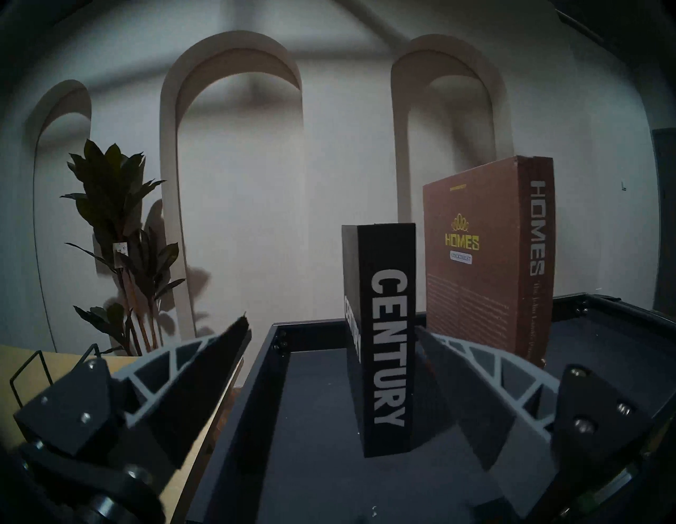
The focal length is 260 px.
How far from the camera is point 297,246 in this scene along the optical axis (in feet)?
5.214

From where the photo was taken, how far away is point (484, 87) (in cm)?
157.2

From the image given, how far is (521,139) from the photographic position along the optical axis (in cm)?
144.6

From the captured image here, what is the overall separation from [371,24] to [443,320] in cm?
174.8

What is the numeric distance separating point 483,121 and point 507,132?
0.211 m

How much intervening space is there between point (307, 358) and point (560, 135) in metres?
2.182

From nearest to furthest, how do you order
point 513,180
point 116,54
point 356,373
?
point 513,180
point 356,373
point 116,54

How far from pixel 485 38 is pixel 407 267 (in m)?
2.076

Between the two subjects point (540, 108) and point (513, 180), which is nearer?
point (513, 180)

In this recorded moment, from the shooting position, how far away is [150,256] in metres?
1.280

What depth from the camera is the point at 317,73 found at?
4.266ft

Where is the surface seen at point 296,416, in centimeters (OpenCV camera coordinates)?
(-4.5, 18.6, 29.6)

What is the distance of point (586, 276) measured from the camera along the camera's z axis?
161.3 cm

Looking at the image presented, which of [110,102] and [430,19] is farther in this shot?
[430,19]

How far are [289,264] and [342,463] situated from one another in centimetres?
141.7

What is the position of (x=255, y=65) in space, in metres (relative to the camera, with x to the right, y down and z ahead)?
(-0.483, -1.209, 1.426)

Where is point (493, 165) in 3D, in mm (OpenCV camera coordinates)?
(133, -81, 199)

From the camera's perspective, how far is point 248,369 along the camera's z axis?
1.672m

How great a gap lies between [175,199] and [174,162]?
224mm

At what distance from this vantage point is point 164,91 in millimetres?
1255

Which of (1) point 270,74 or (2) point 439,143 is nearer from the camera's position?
(1) point 270,74

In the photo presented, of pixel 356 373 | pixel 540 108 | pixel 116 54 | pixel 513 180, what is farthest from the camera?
pixel 540 108

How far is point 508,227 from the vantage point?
193 millimetres
